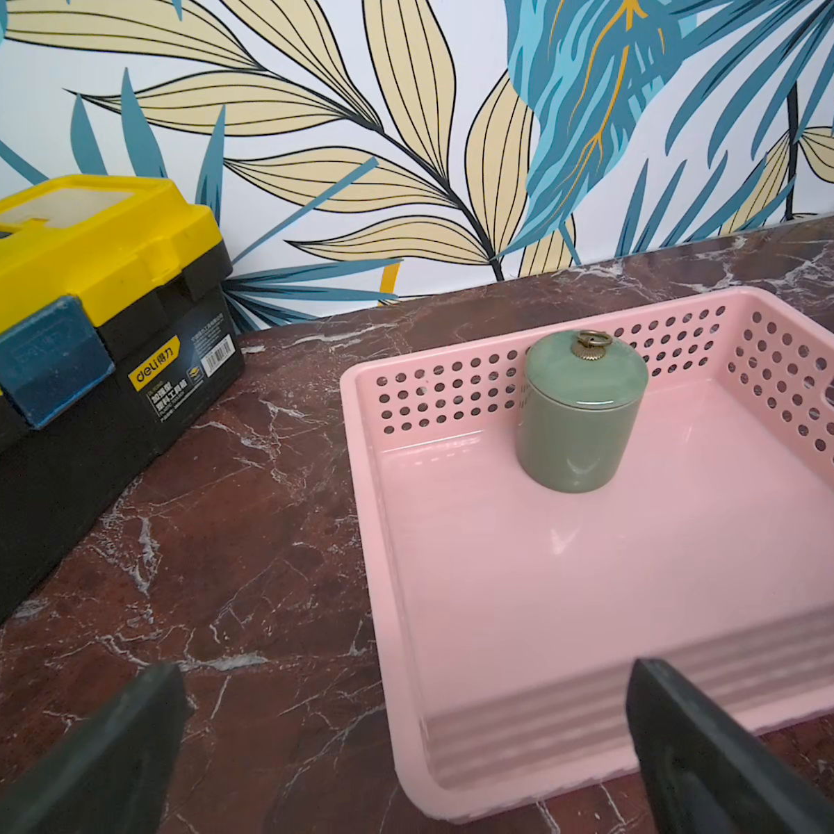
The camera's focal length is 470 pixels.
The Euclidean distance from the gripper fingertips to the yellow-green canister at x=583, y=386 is 24.3 cm.
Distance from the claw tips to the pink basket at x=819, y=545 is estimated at 34.2 cm.
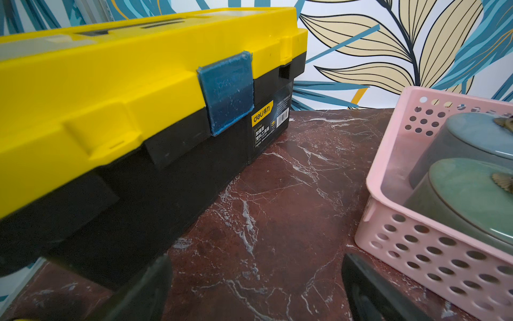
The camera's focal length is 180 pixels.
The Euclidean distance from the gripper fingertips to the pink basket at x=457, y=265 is 16.0 cm.
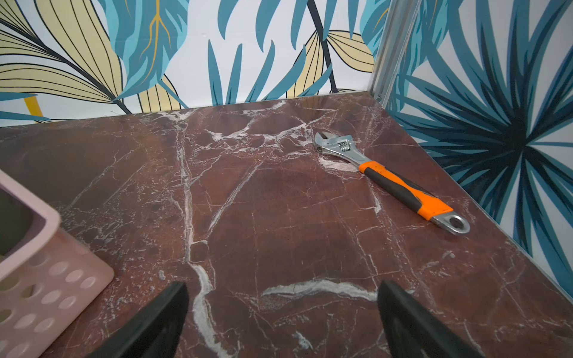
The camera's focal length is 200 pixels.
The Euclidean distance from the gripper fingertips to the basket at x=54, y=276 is 16.1 cm.
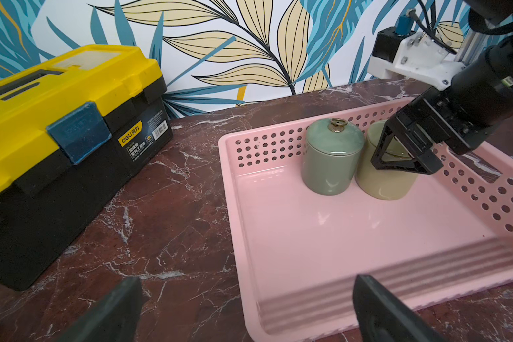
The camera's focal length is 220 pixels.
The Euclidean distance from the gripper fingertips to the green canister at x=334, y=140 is 25.0 cm.
